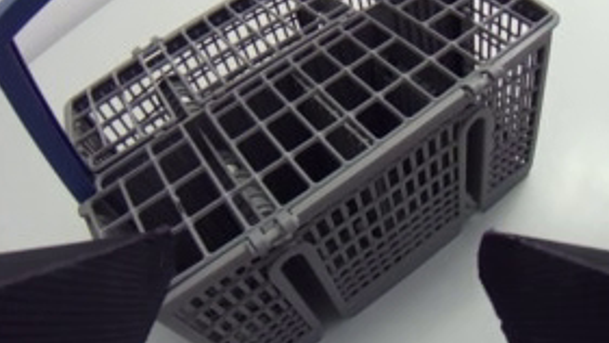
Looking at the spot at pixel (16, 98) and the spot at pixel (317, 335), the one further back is the spot at pixel (317, 335).
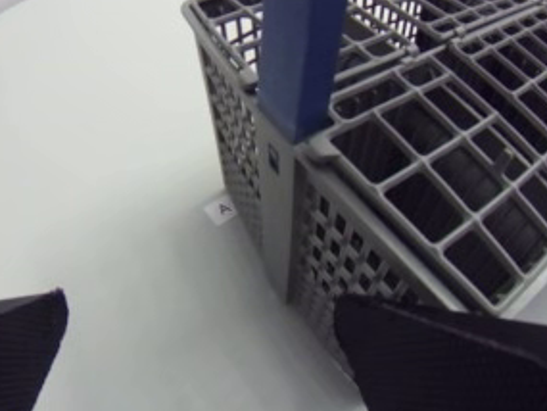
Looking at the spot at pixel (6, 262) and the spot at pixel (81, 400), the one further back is the spot at pixel (6, 262).
